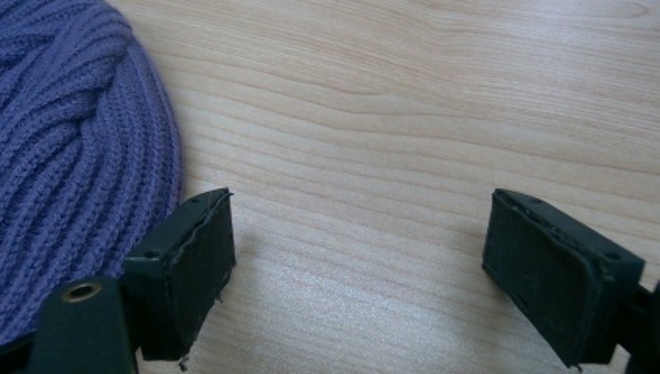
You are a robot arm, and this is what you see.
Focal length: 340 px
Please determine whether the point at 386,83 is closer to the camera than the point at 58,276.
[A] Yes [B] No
B
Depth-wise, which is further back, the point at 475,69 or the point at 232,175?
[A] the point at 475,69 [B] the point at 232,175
A
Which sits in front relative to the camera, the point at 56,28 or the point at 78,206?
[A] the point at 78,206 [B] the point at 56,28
A
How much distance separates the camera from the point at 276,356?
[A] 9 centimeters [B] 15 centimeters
A
